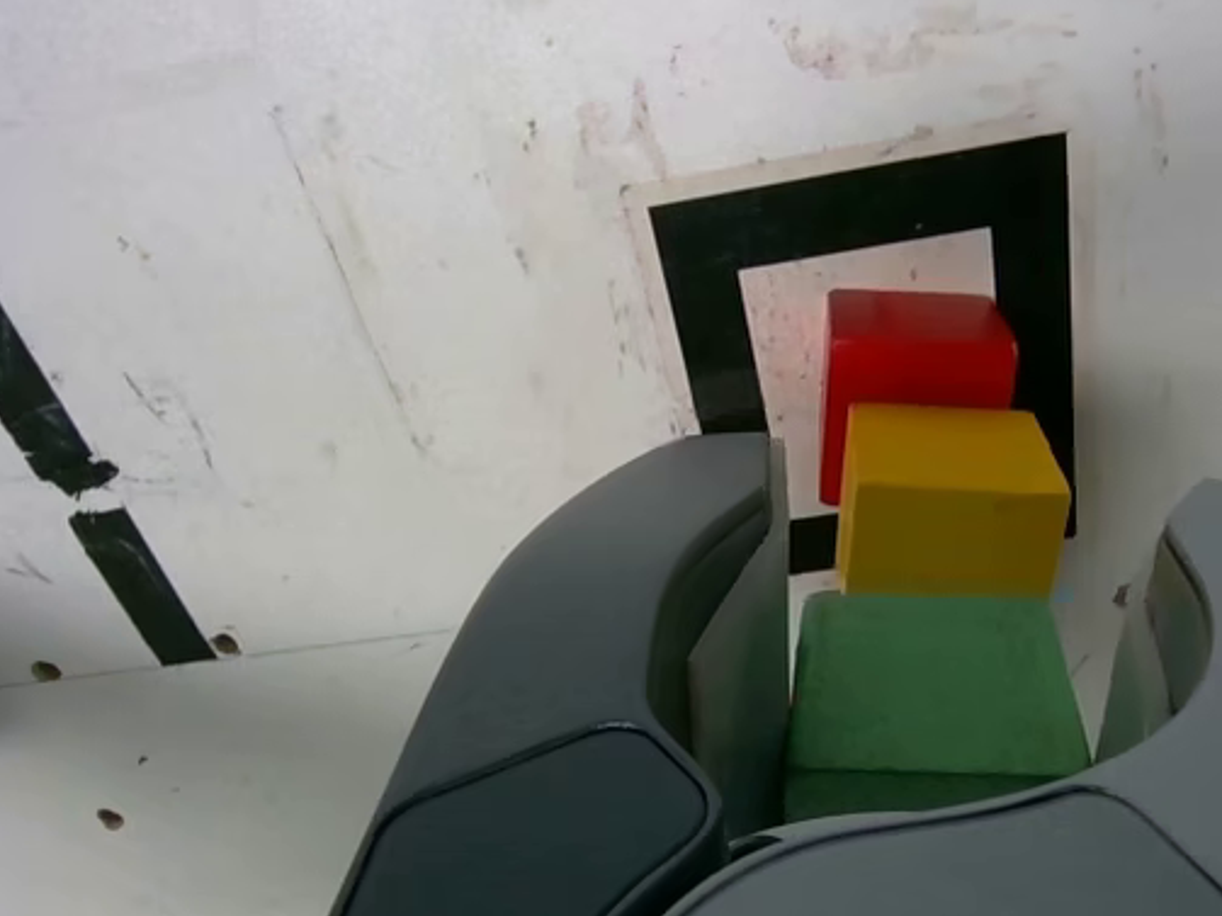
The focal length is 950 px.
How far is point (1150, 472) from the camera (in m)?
0.251
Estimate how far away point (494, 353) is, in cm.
24.3
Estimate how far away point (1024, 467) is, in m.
0.174
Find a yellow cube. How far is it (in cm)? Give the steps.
Location: (953, 499)
Endpoints: (842, 496), (1068, 508)
Size in pixels = sqrt((1068 - 842)^2 + (508 - 496)^2) = 226 px
True size: about 4.0 cm
Distance from the camera = focal length * true size / size in pixels = 950 * 4.0 / 226 = 16.8 cm
